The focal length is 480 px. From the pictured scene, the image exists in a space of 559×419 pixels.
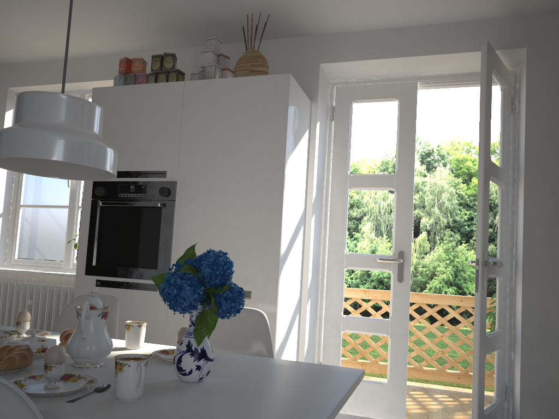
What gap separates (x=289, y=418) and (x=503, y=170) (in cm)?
251

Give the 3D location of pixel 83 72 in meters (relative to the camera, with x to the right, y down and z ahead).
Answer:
(-1.58, -1.26, 3.90)

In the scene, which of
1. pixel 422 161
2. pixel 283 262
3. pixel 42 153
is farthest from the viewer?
pixel 422 161

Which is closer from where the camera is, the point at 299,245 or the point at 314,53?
the point at 299,245

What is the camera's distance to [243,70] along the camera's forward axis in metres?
2.92

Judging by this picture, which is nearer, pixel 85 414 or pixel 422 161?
pixel 85 414

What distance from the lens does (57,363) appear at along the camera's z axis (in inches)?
45.1

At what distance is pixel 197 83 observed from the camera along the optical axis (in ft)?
9.76

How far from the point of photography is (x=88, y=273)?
3081mm

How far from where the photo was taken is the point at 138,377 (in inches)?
43.1

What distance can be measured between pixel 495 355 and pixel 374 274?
29.7ft

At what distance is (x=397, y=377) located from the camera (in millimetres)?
3245

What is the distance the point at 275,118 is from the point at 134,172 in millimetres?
975

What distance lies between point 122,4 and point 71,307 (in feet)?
6.40

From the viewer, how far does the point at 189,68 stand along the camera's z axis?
3.60 meters

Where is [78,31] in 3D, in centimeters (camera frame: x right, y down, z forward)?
(-144, -141, 347)

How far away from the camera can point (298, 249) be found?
10.0 feet

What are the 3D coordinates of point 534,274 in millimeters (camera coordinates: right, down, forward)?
(1460, 262, 2767)

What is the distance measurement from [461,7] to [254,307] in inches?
84.3

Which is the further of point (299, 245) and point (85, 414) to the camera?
point (299, 245)

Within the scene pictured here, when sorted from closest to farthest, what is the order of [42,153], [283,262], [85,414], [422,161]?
[85,414]
[42,153]
[283,262]
[422,161]

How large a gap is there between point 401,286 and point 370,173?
9.19 m

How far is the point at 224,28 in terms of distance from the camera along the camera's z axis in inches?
129
